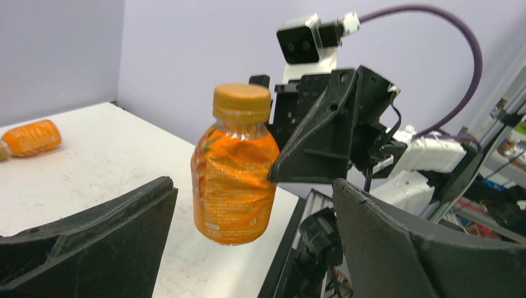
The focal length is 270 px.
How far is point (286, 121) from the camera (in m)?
0.28
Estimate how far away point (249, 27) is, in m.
0.70
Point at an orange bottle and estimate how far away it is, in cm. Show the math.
Pixel: (31, 139)
Edges: (23, 125), (32, 155)
Apparent size = sqrt((32 - 23)^2 + (155 - 125)^2) = 31 px
True size: about 6.4 cm
Depth = focal length * true size / apparent size = 270 * 6.4 / 31 = 55.7 cm
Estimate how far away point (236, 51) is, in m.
0.74
